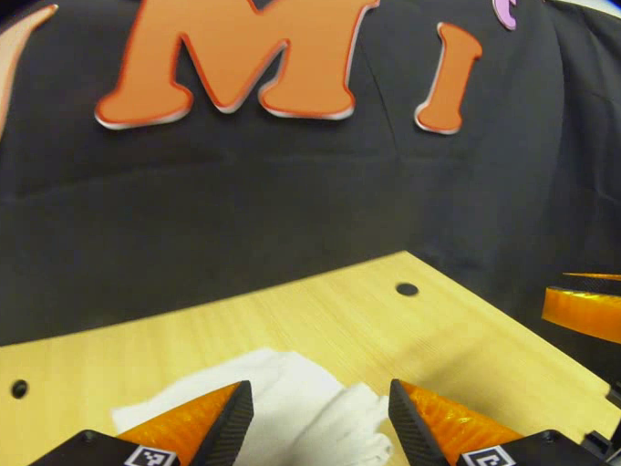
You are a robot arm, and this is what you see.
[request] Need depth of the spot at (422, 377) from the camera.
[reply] about 38.2 centimeters
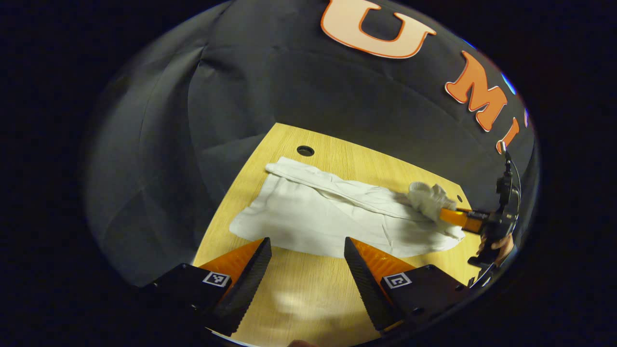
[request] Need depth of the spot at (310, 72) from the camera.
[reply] about 37.8 centimeters
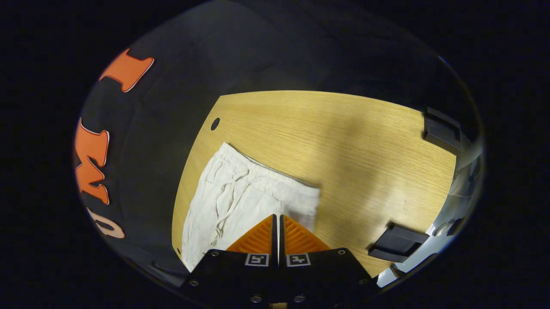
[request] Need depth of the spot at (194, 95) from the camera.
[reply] about 42.3 centimeters
